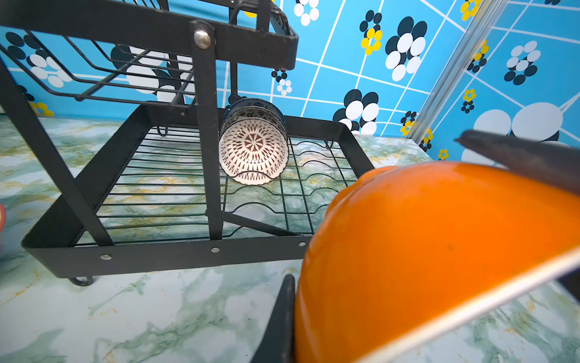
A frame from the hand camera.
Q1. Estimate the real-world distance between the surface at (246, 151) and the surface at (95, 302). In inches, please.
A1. 9.4 inches

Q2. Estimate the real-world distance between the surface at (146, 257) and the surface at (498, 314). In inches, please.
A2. 18.2 inches

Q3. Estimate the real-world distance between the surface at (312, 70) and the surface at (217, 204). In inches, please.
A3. 16.6 inches

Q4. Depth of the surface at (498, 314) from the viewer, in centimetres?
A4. 29.2 centimetres

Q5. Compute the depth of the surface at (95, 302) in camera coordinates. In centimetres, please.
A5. 21.0 centimetres

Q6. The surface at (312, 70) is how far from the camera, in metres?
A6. 0.496 metres

